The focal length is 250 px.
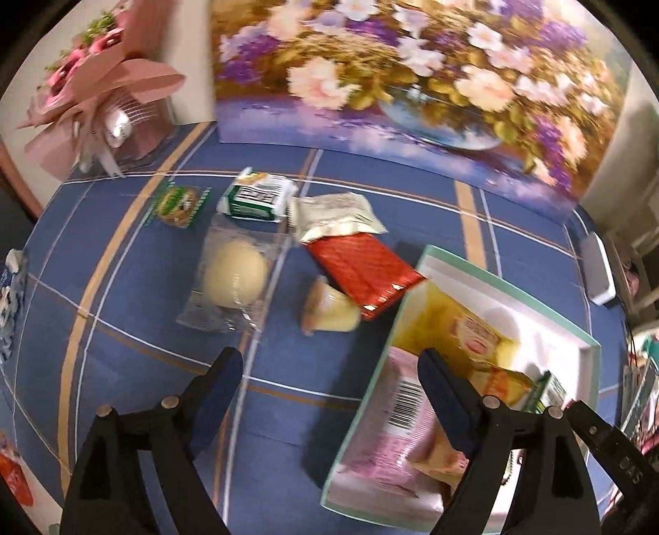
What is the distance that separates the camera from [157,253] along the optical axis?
23.3 centimetres

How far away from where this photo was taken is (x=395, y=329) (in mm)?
179

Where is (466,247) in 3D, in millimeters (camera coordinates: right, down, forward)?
(155, -39, 252)

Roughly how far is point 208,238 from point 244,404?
0.467 ft

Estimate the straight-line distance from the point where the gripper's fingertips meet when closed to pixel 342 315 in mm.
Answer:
59

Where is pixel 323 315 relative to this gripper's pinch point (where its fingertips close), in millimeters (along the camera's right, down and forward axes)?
(-4, -12, 46)

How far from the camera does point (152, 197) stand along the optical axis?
0.890 feet

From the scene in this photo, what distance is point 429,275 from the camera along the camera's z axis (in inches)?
9.03

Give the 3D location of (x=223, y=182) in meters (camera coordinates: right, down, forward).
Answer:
(-0.131, -0.125, 0.280)

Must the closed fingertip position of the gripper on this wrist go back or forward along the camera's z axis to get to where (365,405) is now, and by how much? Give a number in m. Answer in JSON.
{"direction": "forward", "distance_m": 0.028}

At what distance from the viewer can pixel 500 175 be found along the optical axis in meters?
0.273

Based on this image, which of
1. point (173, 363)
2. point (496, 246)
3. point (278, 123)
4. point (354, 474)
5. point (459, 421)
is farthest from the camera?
point (278, 123)

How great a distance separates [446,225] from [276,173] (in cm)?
21.2

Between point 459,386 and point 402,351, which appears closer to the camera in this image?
point 459,386

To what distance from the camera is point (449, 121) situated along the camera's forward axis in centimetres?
24.1

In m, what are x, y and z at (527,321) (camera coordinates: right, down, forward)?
(0.219, 0.042, 0.213)

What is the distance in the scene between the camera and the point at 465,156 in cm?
27.1

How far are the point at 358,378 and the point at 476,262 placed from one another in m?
0.179

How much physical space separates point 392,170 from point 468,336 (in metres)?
0.233

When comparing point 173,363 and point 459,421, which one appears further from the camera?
point 173,363

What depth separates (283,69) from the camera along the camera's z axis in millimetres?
224

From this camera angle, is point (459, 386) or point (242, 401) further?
point (242, 401)

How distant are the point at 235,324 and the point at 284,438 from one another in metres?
0.104

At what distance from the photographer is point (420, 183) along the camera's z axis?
293 millimetres

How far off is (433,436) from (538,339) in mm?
181

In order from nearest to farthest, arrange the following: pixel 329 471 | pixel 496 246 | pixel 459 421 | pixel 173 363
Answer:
pixel 459 421
pixel 329 471
pixel 173 363
pixel 496 246

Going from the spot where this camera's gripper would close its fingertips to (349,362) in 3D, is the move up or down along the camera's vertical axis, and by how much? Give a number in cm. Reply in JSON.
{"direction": "down", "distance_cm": 3.0}
